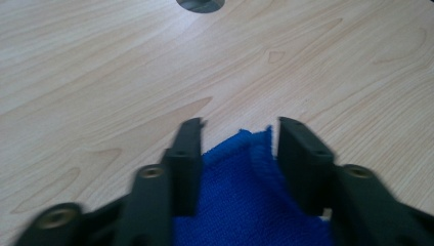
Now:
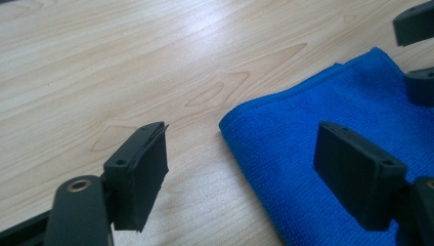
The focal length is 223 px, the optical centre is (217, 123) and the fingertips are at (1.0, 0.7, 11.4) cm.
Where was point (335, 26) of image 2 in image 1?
[255, 68]
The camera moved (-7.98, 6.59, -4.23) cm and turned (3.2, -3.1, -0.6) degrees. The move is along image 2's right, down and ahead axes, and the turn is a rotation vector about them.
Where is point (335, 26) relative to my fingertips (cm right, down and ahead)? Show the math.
Match in image 1: (255, 68)
Lens distortion: small
With the camera's turn undone = (255, 68) rotated by (-3.2, 3.1, 0.6) degrees = (268, 81)
Disparity in x = 268 - 335 = -67 px
Pixels from centre = 268 - 217 = 51 px
Depth = (focal length * move right - pixels from centre * move ahead) / disparity = (223 * (-7.98) - 51 * (-4.23)) / (-67) = (-1779.54 - (-215.73)) / (-67) = -1563.81 / (-67) = 23.3 cm
Right of the camera = (x - centre x) * depth / focal length = (335 - 217) * 23.3 / 223 = 12.3 cm
Down from the camera = (y - centre y) * depth / focal length = (26 - 123) * 23.3 / 223 = -10.1 cm
Offset = (right, down, depth) - fingertips = (12.3, -10.1, 23.3) - (1.0, 0.7, 11.4) = (11.3, -10.8, 11.9) cm
If I closed now, would that point be between the fingertips? no
